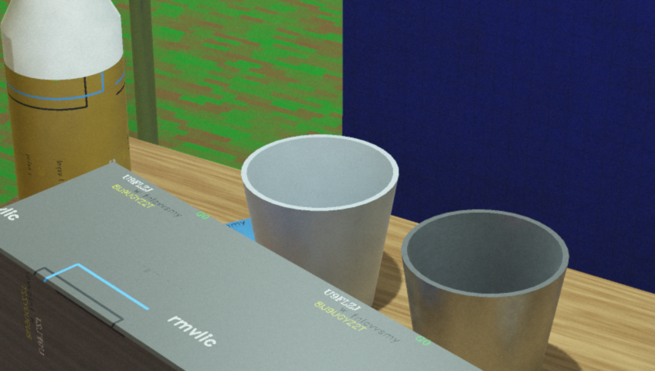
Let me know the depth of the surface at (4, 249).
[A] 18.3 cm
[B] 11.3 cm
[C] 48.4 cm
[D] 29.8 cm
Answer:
C
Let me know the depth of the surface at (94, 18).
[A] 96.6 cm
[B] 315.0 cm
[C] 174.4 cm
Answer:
A
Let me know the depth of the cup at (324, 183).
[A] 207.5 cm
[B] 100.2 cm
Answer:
B
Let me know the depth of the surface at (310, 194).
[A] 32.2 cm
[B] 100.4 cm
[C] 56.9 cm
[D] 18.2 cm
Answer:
B
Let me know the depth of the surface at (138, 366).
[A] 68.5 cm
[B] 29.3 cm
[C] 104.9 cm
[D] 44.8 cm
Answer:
D
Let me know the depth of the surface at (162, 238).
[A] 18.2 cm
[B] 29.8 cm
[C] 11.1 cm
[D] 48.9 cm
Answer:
D
